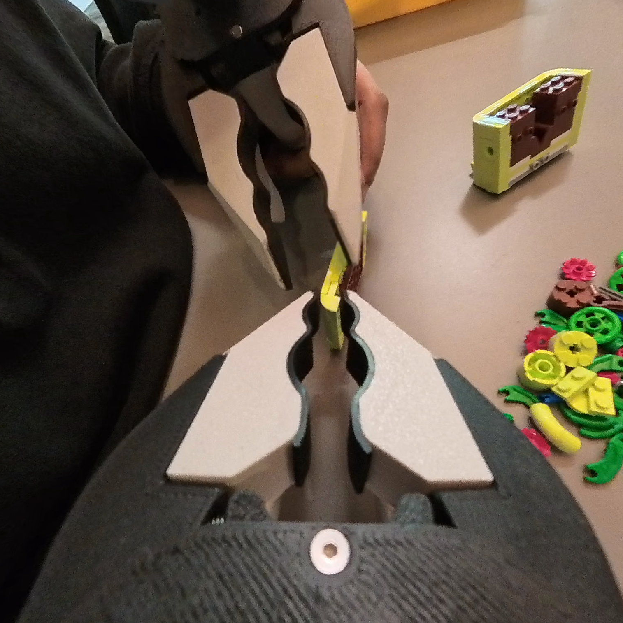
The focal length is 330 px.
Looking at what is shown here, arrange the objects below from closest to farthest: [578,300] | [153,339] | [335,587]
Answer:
1. [335,587]
2. [578,300]
3. [153,339]

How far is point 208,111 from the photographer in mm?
166

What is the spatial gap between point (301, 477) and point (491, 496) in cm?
3.9

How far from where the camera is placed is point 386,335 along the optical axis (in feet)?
0.334

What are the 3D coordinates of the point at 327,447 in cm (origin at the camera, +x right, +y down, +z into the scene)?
(0.9, 6.6, 15.9)

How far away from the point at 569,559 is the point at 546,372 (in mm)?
109

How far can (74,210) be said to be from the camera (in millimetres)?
195

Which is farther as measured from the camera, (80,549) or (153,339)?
(153,339)

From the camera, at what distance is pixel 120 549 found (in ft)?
0.178

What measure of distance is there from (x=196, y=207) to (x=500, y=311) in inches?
9.63

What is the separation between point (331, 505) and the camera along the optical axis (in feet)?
0.477

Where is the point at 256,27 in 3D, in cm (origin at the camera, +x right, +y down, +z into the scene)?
(-2.3, -12.6, 15.4)

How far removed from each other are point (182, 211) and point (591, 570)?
311mm

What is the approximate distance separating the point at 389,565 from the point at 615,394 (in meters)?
0.148

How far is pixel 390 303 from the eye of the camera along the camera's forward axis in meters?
0.189

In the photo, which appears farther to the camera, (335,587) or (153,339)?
(153,339)

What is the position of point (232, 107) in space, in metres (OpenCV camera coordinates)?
(-0.036, -0.095, 0.162)

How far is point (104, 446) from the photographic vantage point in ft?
0.580

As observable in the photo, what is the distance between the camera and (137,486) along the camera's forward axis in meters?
0.063

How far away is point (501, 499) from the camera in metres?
0.057

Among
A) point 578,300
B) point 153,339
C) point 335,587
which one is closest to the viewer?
point 335,587

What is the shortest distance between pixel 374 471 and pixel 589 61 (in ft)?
1.155
